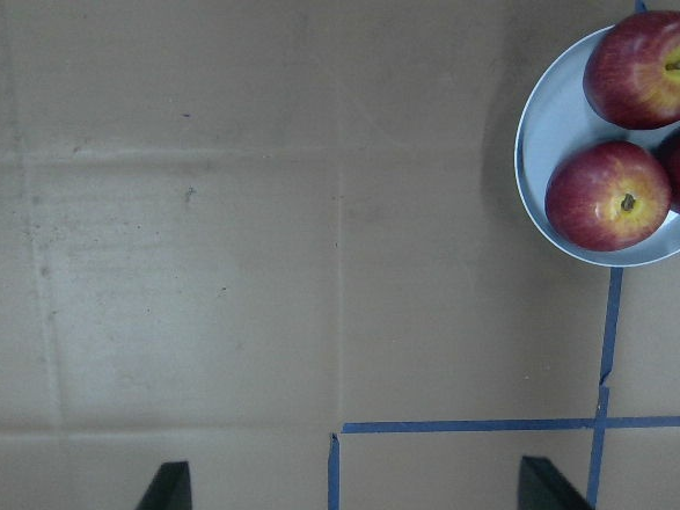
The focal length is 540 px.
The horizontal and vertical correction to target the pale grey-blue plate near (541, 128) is 16.6 cm right and 15.1 cm up.
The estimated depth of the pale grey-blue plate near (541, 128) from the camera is 41.7 cm.
